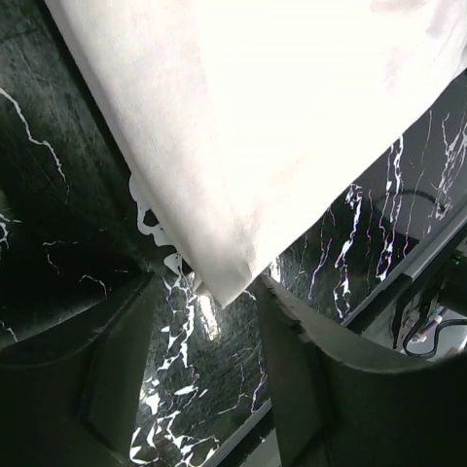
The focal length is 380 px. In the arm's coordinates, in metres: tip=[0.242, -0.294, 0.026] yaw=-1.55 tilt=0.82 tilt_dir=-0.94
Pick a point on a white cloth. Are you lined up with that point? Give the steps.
White cloth: pixel (246, 109)
Going straight down, the gripper lands at: (202, 286)
Error right in the picture ~ 0.019 m
Error up in the picture ~ 0.065 m
Picture right, in the arm's axes = (cos(yaw), sin(yaw)) = (cos(-1.55), sin(-1.55)) = (0.021, -1.000)
Picture up, in the arm's axes = (-sin(yaw), cos(yaw)) = (1.000, 0.021)
Move = error right * picture right + error up * picture up = 0.019 * (0.021, -1.000) + 0.065 * (1.000, 0.021) = (0.065, -0.018) m
Goal = tip + move = (0.242, -0.294) + (0.065, -0.018) = (0.307, -0.312) m
Length of the move = sqrt(0.065**2 + (-0.018)**2) = 0.067 m
Lined up (within 0.02 m)? 0.067 >= 0.02, so no
